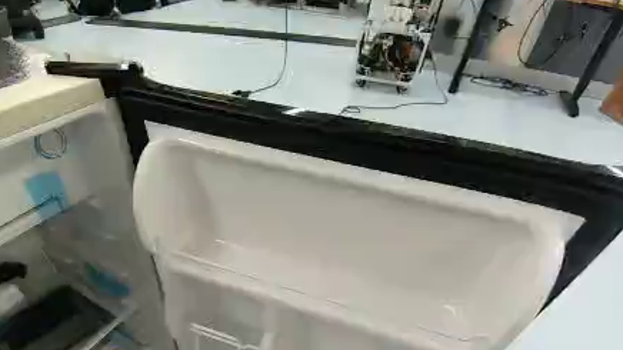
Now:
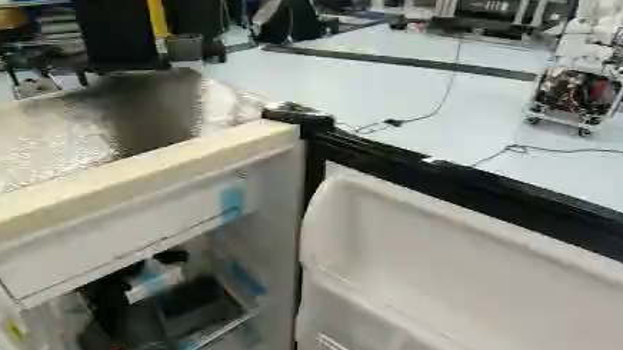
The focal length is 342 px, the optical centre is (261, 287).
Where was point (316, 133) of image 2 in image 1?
[123, 87]
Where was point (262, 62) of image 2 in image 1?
[88, 36]
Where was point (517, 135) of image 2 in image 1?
[350, 97]
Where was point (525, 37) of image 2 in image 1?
[342, 6]
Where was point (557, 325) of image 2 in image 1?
[410, 260]
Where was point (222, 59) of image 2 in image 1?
[39, 34]
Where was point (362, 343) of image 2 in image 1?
[240, 324]
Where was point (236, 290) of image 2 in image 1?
[98, 295]
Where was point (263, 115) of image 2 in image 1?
[48, 68]
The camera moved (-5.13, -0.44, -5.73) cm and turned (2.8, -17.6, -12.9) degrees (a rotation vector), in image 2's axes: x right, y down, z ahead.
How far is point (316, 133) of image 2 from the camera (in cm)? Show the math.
In image 1: (123, 87)
Lens distortion: small
Without the rotation = (123, 87) rotated by (-2.8, 17.6, 12.9) degrees = (278, 106)
Shift in x = 278 - 316 = -38 px
Pixels from centre = 278 - 261 = 17 px
Depth = (focal length * move right - pixels from centre * move ahead) / shift = (342 * (-5.13) - 17 * (-5.73)) / (-38) = (-1754.46 - (-97.41)) / (-38) = -1657.05 / (-38) = 43.6 cm
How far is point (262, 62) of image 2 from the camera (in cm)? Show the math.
In image 1: (88, 36)
Lens distortion: small
Without the rotation = (88, 36) rotated by (-2.8, 17.6, 12.9) degrees = (258, 60)
Shift in x = 258 - 262 = -4 px, too small to triangulate
Estimated depth ≈ 423.9 cm
